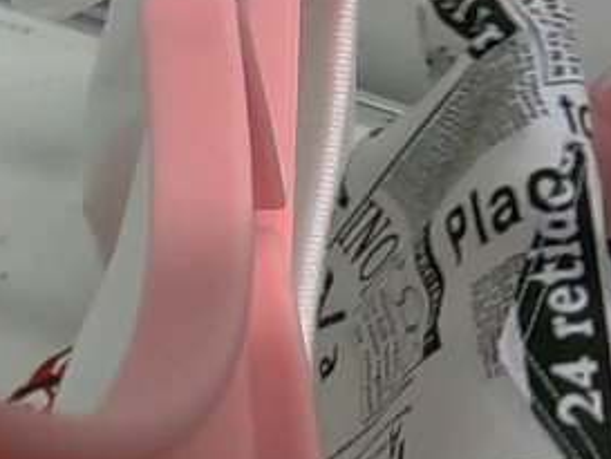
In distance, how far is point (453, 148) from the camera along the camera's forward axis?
0.350 m

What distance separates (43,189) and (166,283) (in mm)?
564

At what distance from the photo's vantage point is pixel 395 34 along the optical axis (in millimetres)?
703

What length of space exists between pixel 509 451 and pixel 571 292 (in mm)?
56

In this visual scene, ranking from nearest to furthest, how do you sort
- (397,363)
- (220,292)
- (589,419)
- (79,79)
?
1. (220,292)
2. (589,419)
3. (397,363)
4. (79,79)

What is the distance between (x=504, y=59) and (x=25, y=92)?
43.9 cm

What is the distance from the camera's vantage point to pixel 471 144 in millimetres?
337

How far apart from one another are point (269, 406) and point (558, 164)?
0.231 m

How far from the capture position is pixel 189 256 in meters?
0.098

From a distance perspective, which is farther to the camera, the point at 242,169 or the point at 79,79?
the point at 79,79

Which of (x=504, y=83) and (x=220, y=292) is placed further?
(x=504, y=83)

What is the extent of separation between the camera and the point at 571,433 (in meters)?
0.279

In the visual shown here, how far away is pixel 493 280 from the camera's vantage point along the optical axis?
31.1cm

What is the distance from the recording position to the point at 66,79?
2.205 feet

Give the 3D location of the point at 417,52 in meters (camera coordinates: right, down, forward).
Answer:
(0.085, -0.134, 0.704)

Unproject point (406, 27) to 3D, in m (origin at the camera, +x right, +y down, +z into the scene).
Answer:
(0.075, -0.150, 0.693)

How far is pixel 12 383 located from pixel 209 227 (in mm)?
512

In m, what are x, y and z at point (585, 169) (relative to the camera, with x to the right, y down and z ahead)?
(0.095, -0.020, 0.308)

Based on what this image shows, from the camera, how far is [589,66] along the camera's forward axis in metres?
0.662

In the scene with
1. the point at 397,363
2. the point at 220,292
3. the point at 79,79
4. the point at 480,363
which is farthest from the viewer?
the point at 79,79

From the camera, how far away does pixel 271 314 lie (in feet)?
0.338

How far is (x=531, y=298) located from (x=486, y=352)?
0.084 ft
